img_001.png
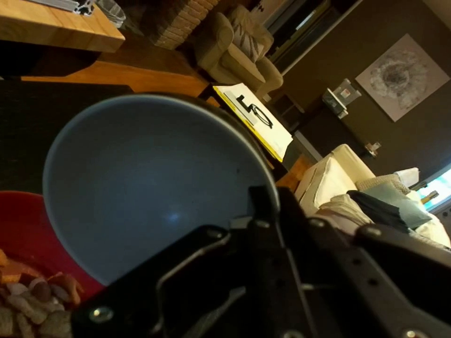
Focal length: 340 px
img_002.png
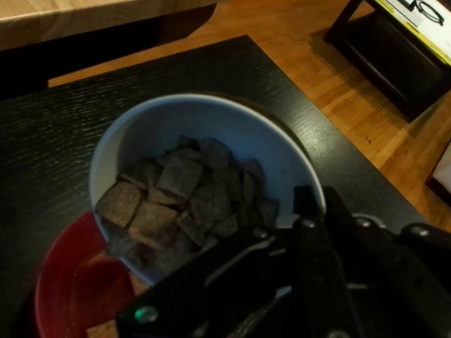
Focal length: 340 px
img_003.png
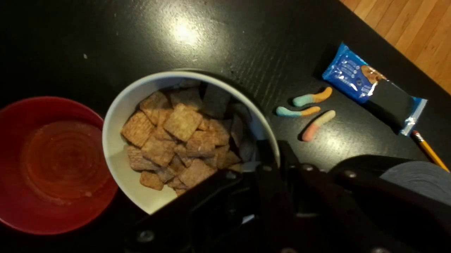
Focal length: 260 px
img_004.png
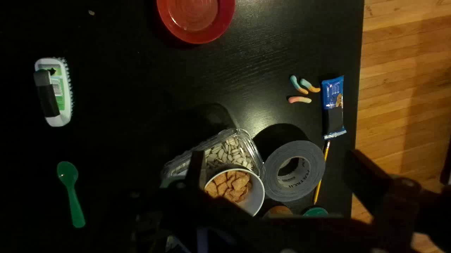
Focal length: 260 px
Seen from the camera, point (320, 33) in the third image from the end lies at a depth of 2.32 meters.
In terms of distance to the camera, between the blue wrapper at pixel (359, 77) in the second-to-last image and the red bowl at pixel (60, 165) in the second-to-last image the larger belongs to the blue wrapper.
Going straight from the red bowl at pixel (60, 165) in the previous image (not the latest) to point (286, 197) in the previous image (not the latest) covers 0.26 meters.
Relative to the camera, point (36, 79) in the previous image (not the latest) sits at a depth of 0.27 meters.
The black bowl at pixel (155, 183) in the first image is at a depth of 0.20 meters.
